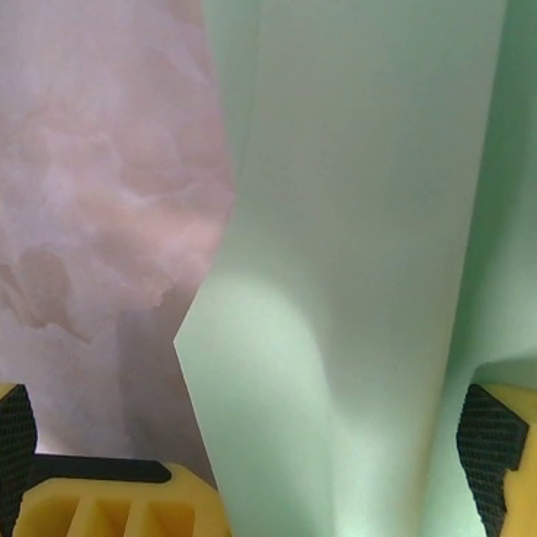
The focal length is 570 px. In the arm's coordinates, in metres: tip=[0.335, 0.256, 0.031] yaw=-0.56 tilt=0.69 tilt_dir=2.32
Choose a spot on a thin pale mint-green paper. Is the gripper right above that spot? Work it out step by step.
Thin pale mint-green paper: at (316, 331)
Spot straight below the gripper: (312, 362)
Error right in the image ≈ 0.001 m
Error up in the image ≈ 0.006 m
Image right, in the arm's axes = (cos(yaw), sin(yaw)) = (cos(-0.56), sin(-0.56)) = (0.847, -0.531)
Image up, in the arm's axes = (-sin(yaw), cos(yaw)) = (0.531, 0.847)
Move = error right × image right + error up × image up = 0.001 × (0.847, -0.531) + 0.006 × (0.531, 0.847) = (0.004, 0.005) m
New position = tip + move = (0.335, 0.256) + (0.004, 0.005) = (0.339, 0.261) m
Length of the move = √(0.004² + 0.005²) = 0.006 m
Lined up (within 0.02 m)? 0.006 < 0.02, so yes
